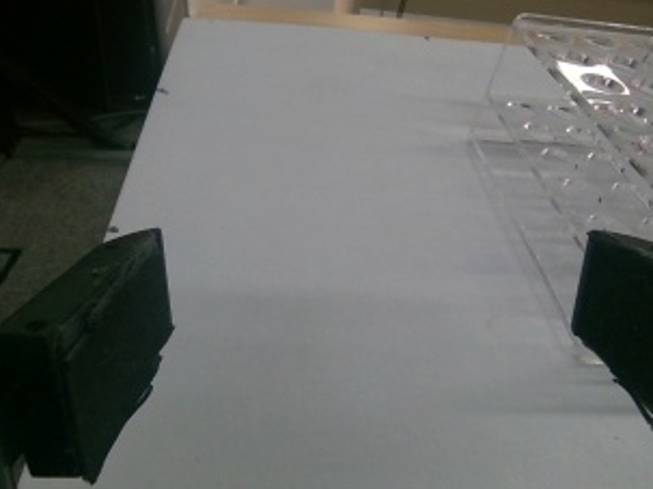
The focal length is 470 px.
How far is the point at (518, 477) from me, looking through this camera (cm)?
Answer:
In this image, the depth of the point at (518, 477) is roughly 14.4 centimeters.
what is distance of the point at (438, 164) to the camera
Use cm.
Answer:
Looking through the camera, the point at (438, 164) is about 26.4 centimeters away.
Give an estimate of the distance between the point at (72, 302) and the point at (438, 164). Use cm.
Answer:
From the point at (72, 302) to the point at (438, 164) it is 22.8 centimeters.
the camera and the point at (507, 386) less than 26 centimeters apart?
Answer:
Yep
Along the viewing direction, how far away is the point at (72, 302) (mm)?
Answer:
Seen from the camera, the point at (72, 302) lies at a depth of 66 millimeters.
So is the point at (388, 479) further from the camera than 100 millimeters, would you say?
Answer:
Yep
